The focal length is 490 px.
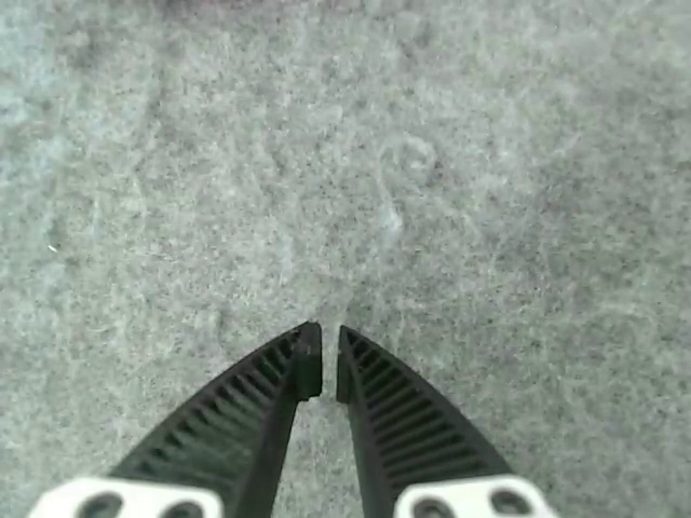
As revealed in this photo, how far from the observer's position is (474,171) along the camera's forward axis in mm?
142

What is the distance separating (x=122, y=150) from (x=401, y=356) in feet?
0.336

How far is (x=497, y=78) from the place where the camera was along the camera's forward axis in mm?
145

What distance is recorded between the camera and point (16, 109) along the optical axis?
149 mm

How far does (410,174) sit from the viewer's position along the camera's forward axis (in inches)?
5.62

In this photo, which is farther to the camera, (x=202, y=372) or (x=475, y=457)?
(x=202, y=372)

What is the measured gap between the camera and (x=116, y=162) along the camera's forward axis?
0.479 ft

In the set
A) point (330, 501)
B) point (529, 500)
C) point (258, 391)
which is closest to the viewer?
point (529, 500)

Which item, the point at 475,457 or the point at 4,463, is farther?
the point at 4,463

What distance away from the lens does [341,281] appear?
140 mm

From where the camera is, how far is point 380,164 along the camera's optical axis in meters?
0.143

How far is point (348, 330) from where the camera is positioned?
0.126m

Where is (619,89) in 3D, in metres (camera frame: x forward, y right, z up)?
(0.143, 0.077, 0.050)

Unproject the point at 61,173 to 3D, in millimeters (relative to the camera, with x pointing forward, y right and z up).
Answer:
(146, -88, 26)

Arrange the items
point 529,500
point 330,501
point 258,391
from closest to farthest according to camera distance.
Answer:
1. point 529,500
2. point 258,391
3. point 330,501

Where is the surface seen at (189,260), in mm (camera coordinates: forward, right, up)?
(142, -49, 0)

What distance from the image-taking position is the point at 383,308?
0.139 m

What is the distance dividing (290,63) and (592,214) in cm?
9.9

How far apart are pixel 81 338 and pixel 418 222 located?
10.3cm

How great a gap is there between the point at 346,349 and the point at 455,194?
5.6cm

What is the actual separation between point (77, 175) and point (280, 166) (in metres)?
0.061

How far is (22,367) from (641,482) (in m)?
0.176

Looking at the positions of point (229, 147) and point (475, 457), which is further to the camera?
point (229, 147)
